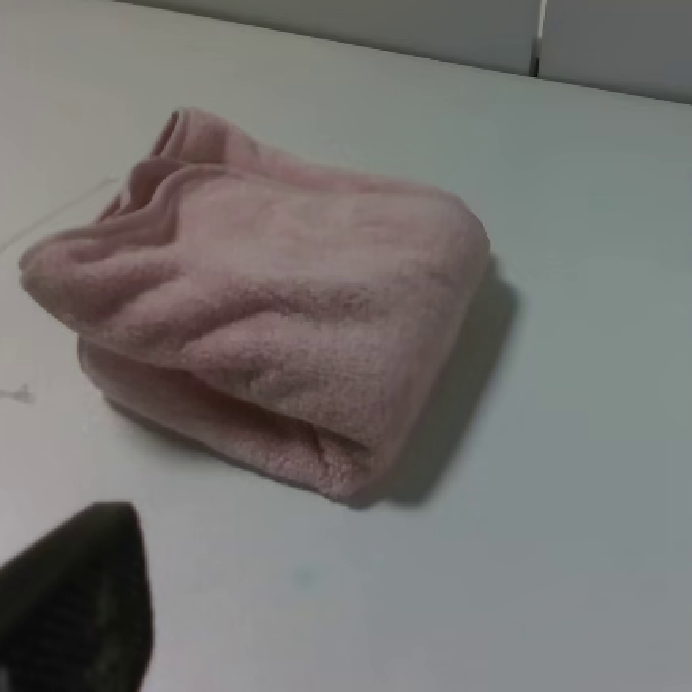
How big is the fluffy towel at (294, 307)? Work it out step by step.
Real span ≈ 16.7 cm
Edge pixels: (95, 222), (440, 369)
Span in pixels = √((440 − 95)² + (369 − 222)²) = 375 px
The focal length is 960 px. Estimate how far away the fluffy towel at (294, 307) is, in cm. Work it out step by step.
Distance from the camera = focal length × real span / span in pixels = 960 × 16.7 / 375 = 42.8 cm
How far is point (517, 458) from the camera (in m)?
0.46
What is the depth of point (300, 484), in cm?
43.8
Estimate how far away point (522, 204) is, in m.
0.59
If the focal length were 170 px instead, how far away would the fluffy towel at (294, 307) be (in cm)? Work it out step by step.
Distance from the camera = focal length × real span / span in pixels = 170 × 16.7 / 375 = 7.6 cm
